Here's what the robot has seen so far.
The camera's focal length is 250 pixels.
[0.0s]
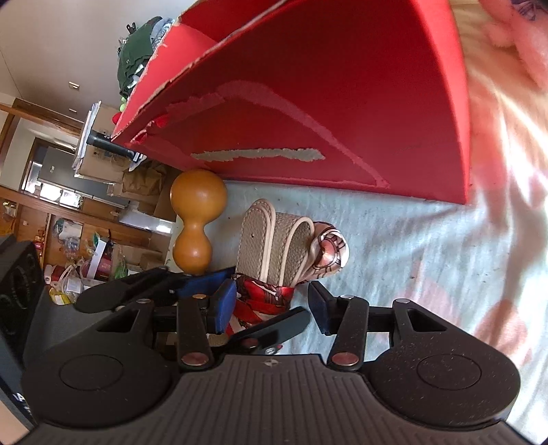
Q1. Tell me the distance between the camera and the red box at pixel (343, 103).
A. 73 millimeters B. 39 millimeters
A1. A

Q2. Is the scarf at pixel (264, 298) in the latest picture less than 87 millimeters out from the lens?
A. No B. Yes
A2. A

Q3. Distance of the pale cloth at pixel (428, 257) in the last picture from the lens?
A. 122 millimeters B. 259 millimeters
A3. A

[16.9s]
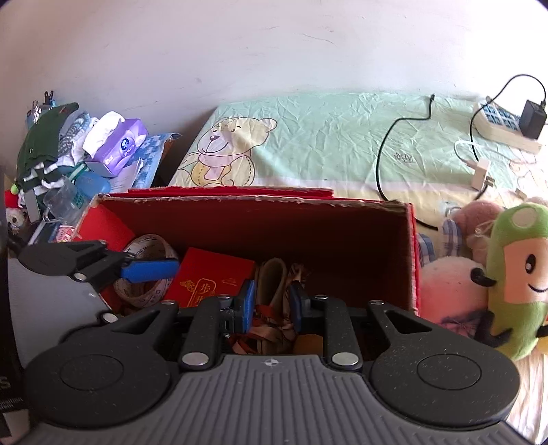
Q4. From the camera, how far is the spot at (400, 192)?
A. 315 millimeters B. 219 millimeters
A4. A

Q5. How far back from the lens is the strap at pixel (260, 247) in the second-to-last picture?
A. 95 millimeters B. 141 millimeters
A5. B

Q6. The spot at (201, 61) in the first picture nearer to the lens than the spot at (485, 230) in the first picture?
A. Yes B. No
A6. A

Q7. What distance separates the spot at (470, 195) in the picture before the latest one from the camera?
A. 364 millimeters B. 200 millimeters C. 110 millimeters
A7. C

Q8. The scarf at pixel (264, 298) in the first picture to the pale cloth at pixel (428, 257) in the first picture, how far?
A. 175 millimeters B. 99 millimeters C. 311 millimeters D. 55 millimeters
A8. B

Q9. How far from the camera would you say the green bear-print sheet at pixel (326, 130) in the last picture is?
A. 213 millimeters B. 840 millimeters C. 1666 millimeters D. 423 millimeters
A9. D

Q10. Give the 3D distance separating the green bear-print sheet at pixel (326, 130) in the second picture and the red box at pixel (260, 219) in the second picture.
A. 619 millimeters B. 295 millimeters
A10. B

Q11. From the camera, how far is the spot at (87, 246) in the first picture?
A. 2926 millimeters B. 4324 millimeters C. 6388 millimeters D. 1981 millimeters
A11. D

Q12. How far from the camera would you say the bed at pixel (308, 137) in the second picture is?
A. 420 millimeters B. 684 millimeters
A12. A

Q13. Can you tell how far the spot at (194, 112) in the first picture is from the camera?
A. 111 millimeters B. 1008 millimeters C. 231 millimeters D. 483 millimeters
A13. A

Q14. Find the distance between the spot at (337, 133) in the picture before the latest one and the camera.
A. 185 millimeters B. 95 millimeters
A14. B

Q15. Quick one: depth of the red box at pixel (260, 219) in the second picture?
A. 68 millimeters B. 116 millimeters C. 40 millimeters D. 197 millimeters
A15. D

